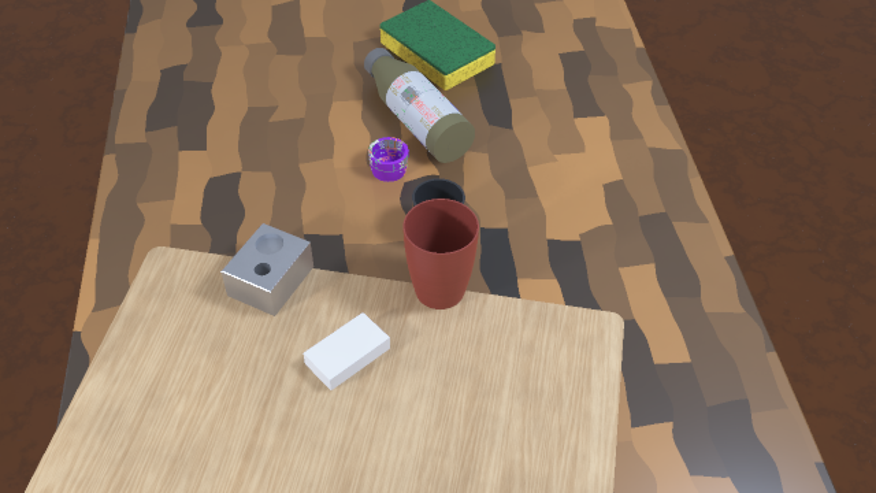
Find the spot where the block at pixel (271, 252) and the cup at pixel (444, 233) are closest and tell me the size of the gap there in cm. 8.7 cm
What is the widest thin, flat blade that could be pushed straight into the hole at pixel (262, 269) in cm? 1.4 cm
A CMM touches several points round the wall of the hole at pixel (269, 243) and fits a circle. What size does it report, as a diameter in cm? 2.4 cm
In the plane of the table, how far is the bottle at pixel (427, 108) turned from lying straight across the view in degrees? 58 degrees
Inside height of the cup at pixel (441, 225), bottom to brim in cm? 7.6 cm
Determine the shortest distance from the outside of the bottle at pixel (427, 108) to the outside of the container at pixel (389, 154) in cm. 1.8 cm
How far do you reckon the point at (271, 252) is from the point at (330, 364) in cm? 12.2 cm
